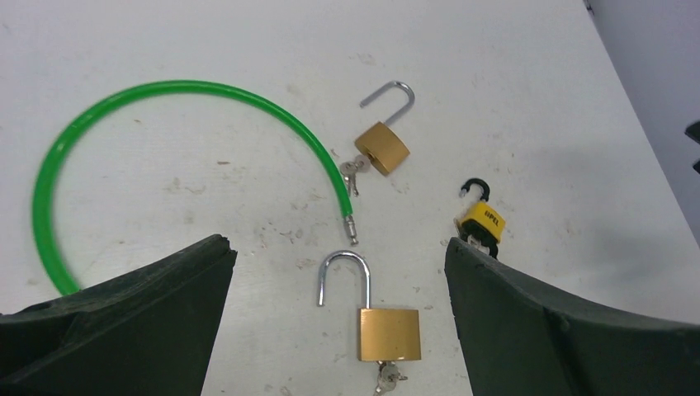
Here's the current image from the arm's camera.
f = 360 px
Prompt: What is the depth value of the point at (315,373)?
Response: 345 mm

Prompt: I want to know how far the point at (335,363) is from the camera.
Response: 353 mm

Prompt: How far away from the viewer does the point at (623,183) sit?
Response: 565 mm

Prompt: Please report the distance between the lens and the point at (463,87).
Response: 530 mm

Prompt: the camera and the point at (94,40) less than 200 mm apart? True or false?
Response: false

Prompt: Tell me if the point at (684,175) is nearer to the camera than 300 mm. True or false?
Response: false

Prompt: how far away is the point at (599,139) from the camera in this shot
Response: 585 mm

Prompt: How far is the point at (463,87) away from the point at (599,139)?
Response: 259 mm

